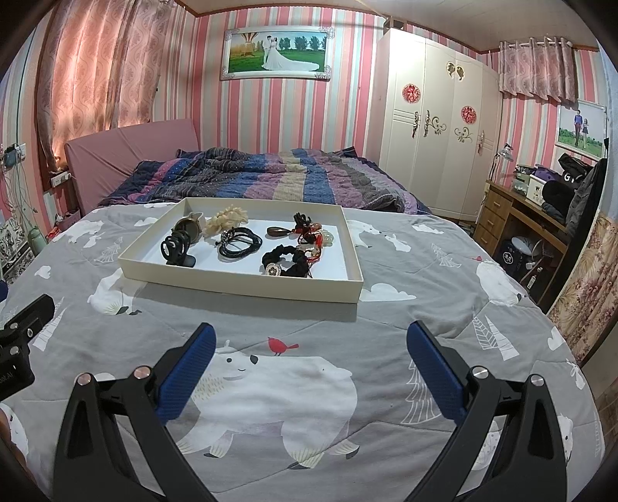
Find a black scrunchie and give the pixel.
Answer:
[288, 259]

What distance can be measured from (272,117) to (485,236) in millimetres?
2774

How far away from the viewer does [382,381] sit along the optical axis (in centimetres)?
19.0

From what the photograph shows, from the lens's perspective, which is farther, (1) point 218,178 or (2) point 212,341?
(1) point 218,178

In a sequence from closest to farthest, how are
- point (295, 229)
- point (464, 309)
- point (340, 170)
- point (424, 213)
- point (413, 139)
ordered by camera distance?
point (464, 309), point (295, 229), point (424, 213), point (340, 170), point (413, 139)

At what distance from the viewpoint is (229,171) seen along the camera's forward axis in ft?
5.597

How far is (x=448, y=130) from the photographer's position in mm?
2051

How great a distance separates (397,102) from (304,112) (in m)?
1.141

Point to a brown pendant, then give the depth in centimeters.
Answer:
[277, 231], 39.9 centimeters

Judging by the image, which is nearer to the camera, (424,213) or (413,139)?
(424,213)

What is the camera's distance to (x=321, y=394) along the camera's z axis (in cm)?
17.8

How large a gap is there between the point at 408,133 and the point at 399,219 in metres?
2.154

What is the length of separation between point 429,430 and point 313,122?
3.031m

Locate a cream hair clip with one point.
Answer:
[228,216]

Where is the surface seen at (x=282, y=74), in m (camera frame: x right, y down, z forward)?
(-0.326, -2.145, 2.252)

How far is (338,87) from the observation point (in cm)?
236.1

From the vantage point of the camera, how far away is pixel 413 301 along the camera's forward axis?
11.39 inches

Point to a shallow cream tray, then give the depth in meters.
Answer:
(240,286), 0.266 meters

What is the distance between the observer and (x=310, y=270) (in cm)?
33.0

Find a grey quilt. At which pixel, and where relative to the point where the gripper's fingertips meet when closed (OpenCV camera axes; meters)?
[406,270], offset (0.146, -0.010, 0.214)

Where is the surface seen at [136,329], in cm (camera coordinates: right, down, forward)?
(-19.2, 8.4, 20.3)

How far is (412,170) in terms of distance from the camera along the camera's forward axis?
2327 mm
